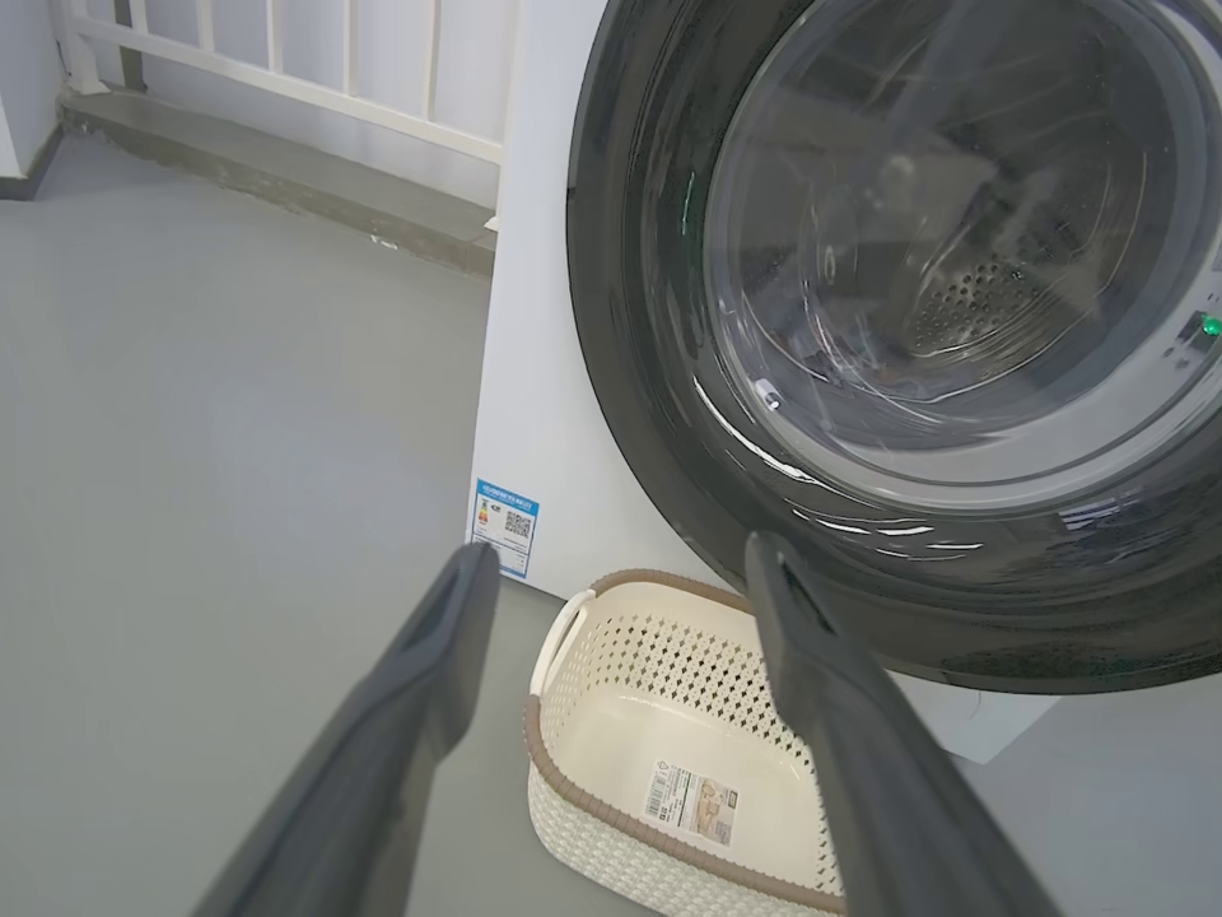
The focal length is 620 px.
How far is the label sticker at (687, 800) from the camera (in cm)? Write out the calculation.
Real span ≈ 7.5 cm
Edge pixels: (649, 787), (733, 817)
Span in the image = √((733 - 649)² + (817 - 787)²) = 89 px
Distance from the camera = focal length × real span / span in the image = 620 × 7.5 / 89 = 52.2 cm
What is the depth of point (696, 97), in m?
0.37
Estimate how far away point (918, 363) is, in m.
0.44
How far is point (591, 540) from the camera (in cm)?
58.3
